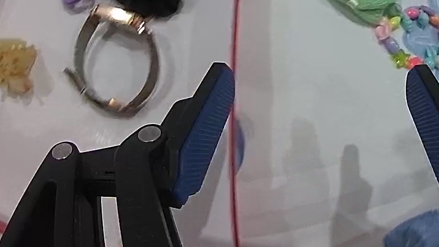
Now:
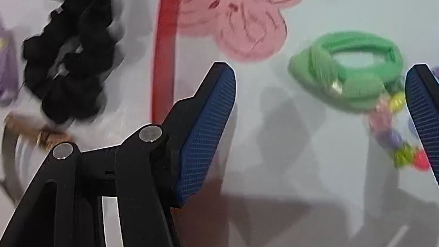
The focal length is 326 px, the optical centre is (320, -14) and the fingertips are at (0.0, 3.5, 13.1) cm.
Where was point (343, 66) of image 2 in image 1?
out of view
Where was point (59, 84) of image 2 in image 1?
out of view
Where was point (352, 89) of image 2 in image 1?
[365, 3]
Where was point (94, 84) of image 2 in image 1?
out of view
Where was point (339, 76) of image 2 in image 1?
out of view
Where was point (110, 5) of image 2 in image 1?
out of view
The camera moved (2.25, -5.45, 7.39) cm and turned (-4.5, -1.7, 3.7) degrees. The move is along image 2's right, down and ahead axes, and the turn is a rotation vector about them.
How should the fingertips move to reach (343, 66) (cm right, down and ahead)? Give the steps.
Match in image 1: out of view, so can't triangulate
Depth ~ 14.8 cm
Right of the camera = (x - centre x) * depth / focal length = (343 - 320) * 14.8 / 326 = 1.0 cm
Down from the camera = (y - centre y) * depth / focal length = (66 - (-14)) * 14.8 / 326 = 3.6 cm
From the fingertips = (right, down, depth) - fingertips = (1.0, 3.6, 14.8) - (0.0, 3.5, 13.1) = (1.0, 0.1, 1.7) cm
Between the fingers? no
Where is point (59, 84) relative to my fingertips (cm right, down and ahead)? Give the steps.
Match in image 1: out of view, so can't triangulate
Depth ~ 11.1 cm
Right of the camera ~ -12.2 cm
Down from the camera ~ 4.6 cm
From the fingertips = (right, down, depth) - fingertips = (-12.2, 4.6, 11.1) - (0.0, 3.5, 13.1) = (-12.2, 1.1, -2.0) cm
Between the fingers? no
